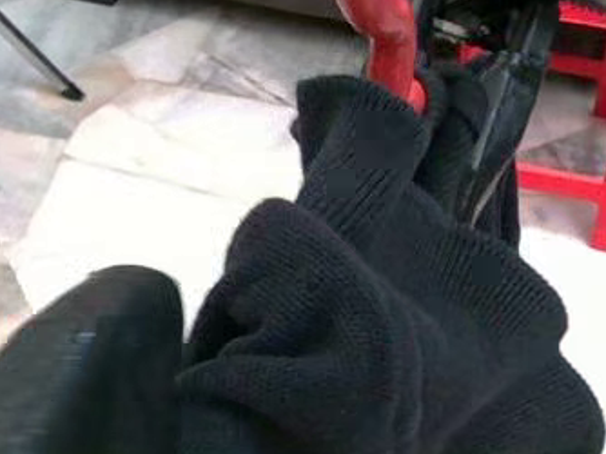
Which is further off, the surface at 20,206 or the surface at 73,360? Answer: the surface at 20,206
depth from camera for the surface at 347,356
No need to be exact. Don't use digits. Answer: one hundred millimetres
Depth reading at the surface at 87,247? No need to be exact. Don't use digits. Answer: one thousand one hundred twenty-five millimetres
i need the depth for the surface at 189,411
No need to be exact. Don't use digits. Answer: ninety-seven millimetres
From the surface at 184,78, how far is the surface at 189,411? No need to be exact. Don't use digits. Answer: one thousand three hundred sixty-one millimetres
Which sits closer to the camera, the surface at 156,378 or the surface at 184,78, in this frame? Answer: the surface at 156,378
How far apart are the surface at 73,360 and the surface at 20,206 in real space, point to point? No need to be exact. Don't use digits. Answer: one thousand one hundred seventy-six millimetres
